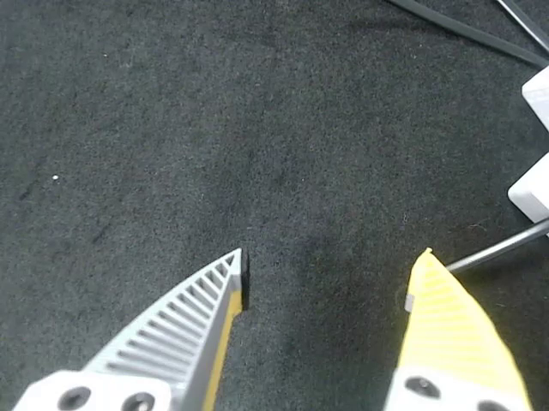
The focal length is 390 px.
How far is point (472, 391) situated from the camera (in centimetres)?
7.1

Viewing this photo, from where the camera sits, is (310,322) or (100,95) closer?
(310,322)

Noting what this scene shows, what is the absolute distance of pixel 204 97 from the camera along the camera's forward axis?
18.1cm

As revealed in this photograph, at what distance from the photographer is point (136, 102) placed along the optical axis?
0.18 m

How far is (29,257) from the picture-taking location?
17.3 centimetres

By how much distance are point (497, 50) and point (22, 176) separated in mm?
224

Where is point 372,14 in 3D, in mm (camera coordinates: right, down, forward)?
(50, -88, 183)

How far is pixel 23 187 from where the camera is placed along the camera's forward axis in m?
0.18

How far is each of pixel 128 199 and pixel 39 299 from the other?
0.188 ft

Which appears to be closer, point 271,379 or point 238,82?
point 271,379

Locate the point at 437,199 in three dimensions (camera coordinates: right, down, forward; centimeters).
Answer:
(7.4, -0.1, 16.8)

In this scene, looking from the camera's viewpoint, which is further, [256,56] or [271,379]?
[256,56]

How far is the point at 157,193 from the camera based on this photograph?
6.89 inches

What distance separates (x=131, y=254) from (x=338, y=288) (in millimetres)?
91

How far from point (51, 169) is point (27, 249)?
0.04 meters

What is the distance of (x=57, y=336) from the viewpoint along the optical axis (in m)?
0.17

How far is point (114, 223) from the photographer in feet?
0.57

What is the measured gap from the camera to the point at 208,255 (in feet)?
0.56

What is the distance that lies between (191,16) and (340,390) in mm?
180

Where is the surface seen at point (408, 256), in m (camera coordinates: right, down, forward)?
(0.061, 0.023, 0.165)

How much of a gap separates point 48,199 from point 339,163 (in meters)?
0.13
